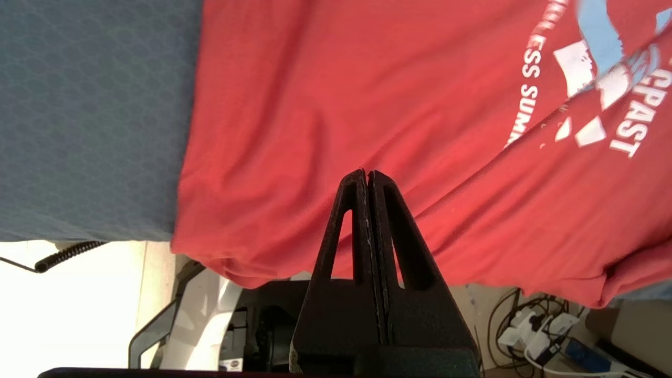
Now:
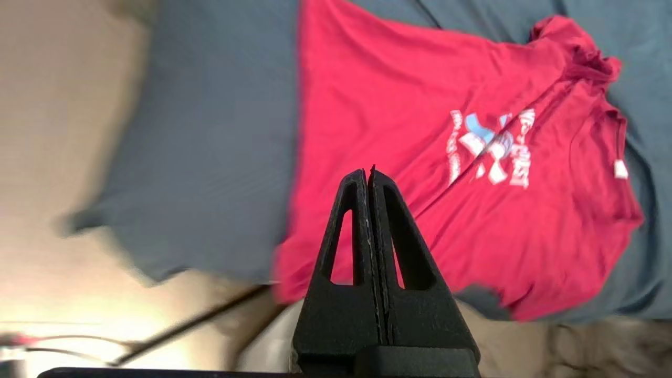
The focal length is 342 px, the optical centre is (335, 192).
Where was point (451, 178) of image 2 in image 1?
[520, 134]
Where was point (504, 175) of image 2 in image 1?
[602, 134]
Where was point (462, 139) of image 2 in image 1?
[559, 55]
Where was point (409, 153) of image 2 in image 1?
[460, 78]
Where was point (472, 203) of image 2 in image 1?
[537, 176]
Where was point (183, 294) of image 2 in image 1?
hidden
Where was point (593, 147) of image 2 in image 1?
out of view
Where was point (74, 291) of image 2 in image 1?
out of view
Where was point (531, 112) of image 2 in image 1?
out of view
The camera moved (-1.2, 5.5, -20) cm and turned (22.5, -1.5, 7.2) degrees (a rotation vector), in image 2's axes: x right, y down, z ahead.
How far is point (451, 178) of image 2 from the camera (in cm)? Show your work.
In image 1: (520, 134)
Lens distortion: small
Without the rotation = (520, 134) rotated by (-22.5, 1.5, -7.2) degrees = (531, 246)
Shift in x = 531 − 451 = 80 px
Pixels from centre = 531 − 335 = 196 px
Depth = (focal length × move right − pixels from centre × move ahead) / shift = (342 × (-1.2) − 196 × (-20)) / 80 = (-410.4 − (-3920)) / 80 = 3509.6 / 80 = 43.9 cm
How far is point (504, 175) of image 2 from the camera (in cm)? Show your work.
In image 1: (602, 134)
Lens distortion: small
Without the rotation = (602, 134) rotated by (-22.5, 1.5, -7.2) degrees = (613, 235)
Shift in x = 613 − 504 = 109 px
Pixels from centre = 613 − 335 = 278 px
Depth = (focal length × move right − pixels from centre × move ahead) / shift = (342 × (-1.2) − 278 × (-20)) / 109 = (-410.4 − (-5560)) / 109 = 5149.6 / 109 = 47.2 cm
